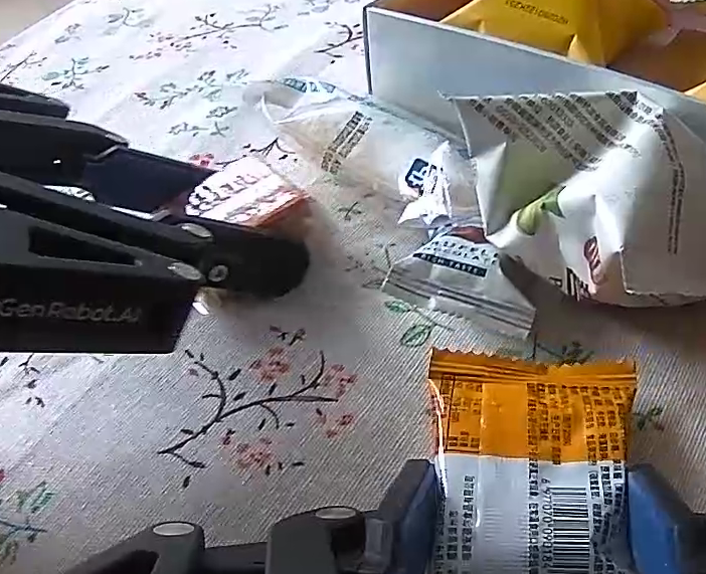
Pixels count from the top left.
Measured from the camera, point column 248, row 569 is 91 millimetres away.
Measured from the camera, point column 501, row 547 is 127 millimetres away.
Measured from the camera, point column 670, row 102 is 199 millimetres away.
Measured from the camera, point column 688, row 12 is 294 millimetres away.
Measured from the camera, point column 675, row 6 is 294 millimetres away.
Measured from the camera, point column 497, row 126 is 185 millimetres away.
